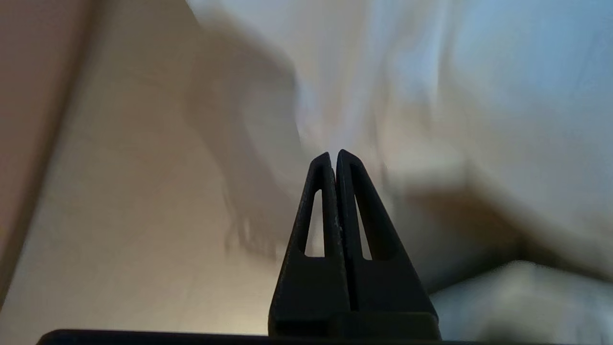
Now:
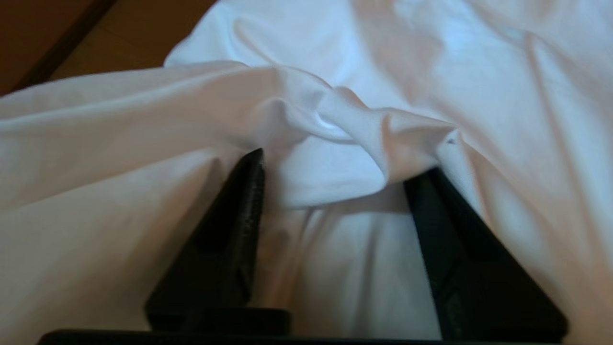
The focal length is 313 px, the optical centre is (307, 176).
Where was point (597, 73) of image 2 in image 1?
out of view
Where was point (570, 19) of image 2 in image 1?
out of view
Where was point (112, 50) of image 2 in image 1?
out of view
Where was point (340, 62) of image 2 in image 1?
out of view
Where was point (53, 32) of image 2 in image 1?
out of view
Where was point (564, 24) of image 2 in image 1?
out of view
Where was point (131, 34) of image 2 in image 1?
out of view
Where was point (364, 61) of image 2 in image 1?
out of view
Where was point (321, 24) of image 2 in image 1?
out of view
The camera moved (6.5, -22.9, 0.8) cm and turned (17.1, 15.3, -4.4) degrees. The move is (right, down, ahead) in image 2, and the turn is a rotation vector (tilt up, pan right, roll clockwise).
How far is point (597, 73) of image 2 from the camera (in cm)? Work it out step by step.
Match in image 1: out of view, so can't triangulate
Depth by eye: about 19.2 cm
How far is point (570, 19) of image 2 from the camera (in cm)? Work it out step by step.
Match in image 1: out of view, so can't triangulate
Depth by eye: about 20.2 cm
